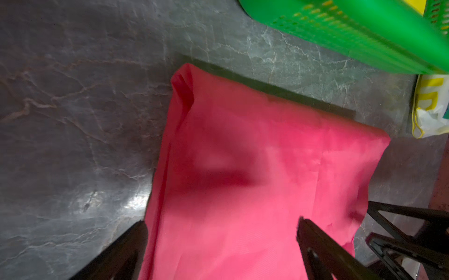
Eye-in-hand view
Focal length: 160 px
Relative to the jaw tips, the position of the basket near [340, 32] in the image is higher.
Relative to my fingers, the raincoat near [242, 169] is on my right.
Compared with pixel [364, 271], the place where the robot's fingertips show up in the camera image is higher.
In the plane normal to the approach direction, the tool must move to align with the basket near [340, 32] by 9 cm right and 10 cm up.
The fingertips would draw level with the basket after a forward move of 8 cm.
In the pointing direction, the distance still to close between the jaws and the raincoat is 4 cm.
